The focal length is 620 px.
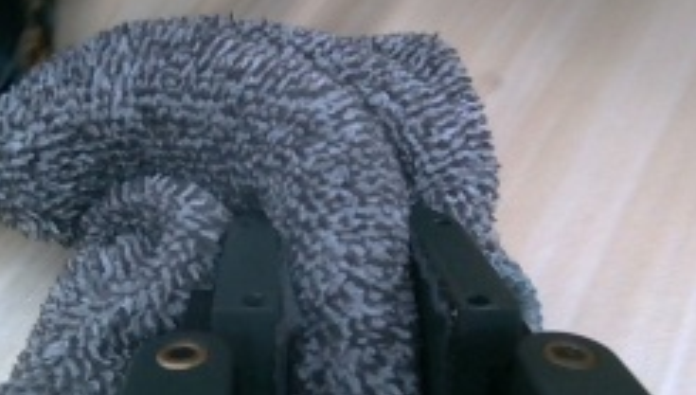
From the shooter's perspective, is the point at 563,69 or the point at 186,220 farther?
the point at 563,69

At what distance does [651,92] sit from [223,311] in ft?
0.48

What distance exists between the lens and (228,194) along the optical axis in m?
0.09

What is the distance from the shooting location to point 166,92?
0.288 feet

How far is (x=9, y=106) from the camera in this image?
0.08 m

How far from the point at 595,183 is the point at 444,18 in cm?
5.7

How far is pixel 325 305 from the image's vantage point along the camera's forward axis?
8.0cm

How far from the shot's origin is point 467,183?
0.10 m

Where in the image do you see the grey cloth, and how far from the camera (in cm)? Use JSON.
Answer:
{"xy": [276, 177], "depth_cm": 8.8}

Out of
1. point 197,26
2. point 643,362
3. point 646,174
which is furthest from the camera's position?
point 646,174

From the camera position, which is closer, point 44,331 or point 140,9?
point 44,331

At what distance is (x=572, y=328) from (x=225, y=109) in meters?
0.09

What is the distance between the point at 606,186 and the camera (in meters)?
0.16

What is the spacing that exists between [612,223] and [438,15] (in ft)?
0.22

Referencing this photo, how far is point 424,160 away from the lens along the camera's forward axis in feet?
0.32

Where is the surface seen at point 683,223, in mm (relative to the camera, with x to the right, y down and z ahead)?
(80, 6, 158)

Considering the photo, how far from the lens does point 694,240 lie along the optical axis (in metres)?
0.16

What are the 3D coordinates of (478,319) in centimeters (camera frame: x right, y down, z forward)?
(1.4, 1.4, 7.1)
